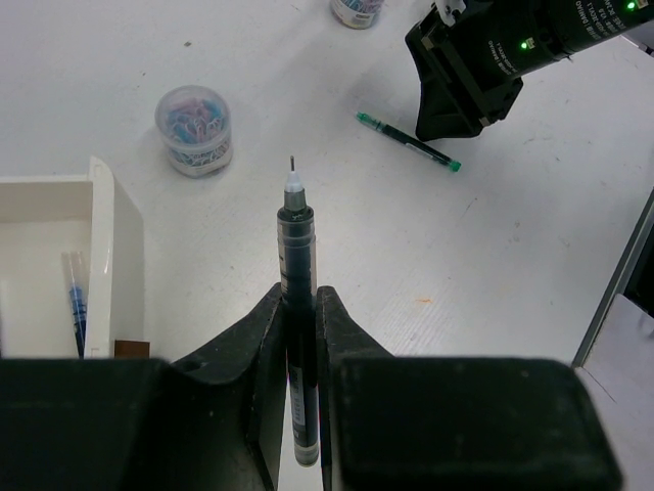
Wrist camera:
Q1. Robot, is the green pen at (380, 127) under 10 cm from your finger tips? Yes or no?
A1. no

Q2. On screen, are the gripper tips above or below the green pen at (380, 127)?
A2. below

